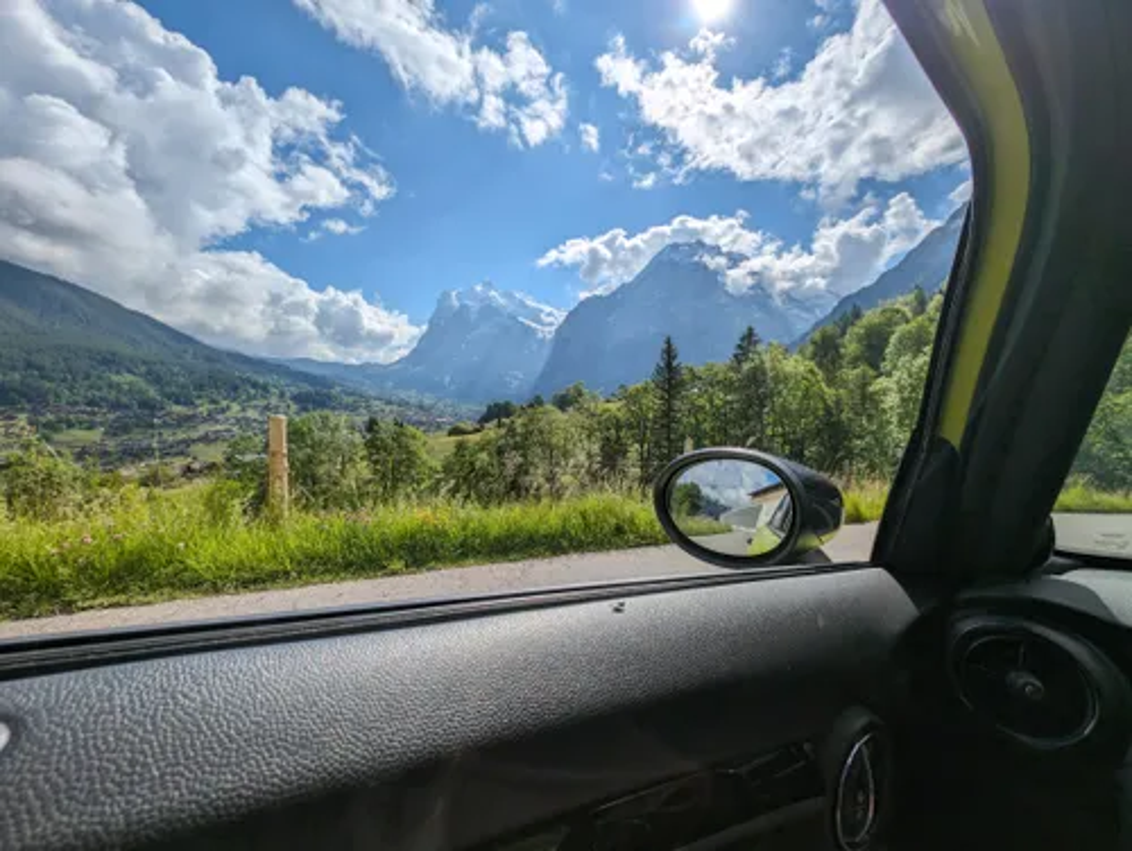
**From the image, estimate how long the side mirror housing really is.**
8.7 inches end to end.

**What does the mirror glass measure across?**
I'd say 5.9 inches.

**How far would I have to move to get from the side mirror housing at <745, 508> to the mirror glass at <732, 505> in a straight line?**
About 0.7 inches apart.

